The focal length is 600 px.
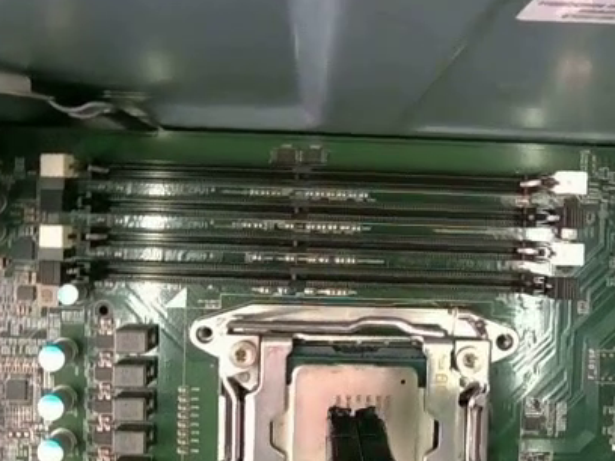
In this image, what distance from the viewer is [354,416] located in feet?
0.553

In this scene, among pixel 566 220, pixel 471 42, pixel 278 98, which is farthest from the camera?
pixel 566 220

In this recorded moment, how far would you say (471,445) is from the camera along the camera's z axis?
0.184 m

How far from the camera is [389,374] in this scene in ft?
0.596

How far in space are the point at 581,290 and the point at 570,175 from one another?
4.1 centimetres

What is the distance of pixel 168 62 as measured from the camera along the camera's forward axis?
0.409 feet

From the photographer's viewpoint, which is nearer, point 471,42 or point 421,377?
point 471,42

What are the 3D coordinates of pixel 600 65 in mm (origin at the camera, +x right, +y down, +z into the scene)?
(54, -30, 108)

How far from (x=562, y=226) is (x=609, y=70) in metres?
0.071

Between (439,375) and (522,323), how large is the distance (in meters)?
0.033

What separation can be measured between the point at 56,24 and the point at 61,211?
0.263 ft

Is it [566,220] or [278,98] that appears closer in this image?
[278,98]

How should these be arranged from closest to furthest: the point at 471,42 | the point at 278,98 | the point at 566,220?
the point at 471,42, the point at 278,98, the point at 566,220

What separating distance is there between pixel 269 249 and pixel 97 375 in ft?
0.224

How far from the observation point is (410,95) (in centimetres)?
13.8

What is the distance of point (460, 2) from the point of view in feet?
0.267

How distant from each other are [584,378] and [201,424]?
0.410ft

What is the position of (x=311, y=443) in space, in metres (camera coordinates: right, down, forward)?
(0.001, 0.065, 0.182)

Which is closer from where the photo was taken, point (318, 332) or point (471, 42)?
point (471, 42)

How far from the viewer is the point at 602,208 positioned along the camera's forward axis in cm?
19.0

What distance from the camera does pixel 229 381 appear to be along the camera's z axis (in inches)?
7.32

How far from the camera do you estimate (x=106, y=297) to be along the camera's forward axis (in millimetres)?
191

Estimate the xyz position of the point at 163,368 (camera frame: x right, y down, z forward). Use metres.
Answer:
(-0.046, 0.044, 0.191)
